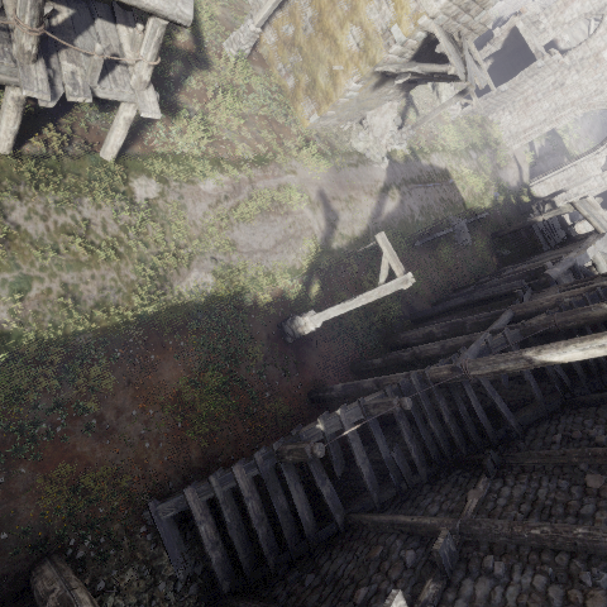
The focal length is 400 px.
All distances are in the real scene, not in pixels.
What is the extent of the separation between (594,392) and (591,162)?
28648 millimetres

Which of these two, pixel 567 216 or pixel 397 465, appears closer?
pixel 397 465

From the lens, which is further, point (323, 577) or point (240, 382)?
point (240, 382)

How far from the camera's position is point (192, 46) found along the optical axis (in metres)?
15.4

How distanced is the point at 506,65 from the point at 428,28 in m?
23.9

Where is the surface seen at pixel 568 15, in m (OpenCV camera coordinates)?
(19.73, -21.52, 29.09)

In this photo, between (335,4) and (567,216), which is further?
(567,216)

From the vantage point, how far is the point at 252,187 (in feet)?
47.1

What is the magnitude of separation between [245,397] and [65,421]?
4613 mm

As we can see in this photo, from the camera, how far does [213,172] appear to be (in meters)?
13.4

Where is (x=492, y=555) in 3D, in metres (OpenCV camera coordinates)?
(2.98, 3.96, 6.96)

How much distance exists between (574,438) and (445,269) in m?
13.4

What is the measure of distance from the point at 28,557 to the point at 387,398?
7.56 meters

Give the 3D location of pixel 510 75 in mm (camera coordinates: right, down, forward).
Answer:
(16950, -18829, 32312)

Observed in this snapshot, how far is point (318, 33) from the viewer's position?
623 inches

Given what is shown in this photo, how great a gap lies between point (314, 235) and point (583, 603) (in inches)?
487

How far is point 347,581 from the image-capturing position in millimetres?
7912

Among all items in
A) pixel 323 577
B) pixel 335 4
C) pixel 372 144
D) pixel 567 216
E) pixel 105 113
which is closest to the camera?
pixel 323 577

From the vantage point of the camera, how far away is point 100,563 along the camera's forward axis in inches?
321

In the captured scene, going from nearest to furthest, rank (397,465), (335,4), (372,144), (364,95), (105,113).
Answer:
(397,465) < (105,113) < (335,4) < (364,95) < (372,144)

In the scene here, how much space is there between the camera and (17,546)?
7.47 m

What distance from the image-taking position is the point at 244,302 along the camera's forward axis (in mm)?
12682

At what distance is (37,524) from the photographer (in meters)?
7.79
